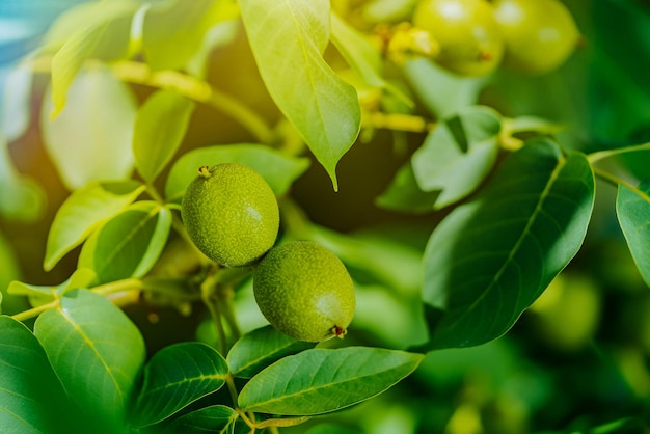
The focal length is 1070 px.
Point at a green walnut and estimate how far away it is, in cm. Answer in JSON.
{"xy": [231, 214], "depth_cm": 40.4}
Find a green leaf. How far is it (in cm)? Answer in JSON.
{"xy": [506, 245], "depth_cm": 45.3}
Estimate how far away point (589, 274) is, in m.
0.63
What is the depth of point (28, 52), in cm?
55.1
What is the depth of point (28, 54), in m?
0.55
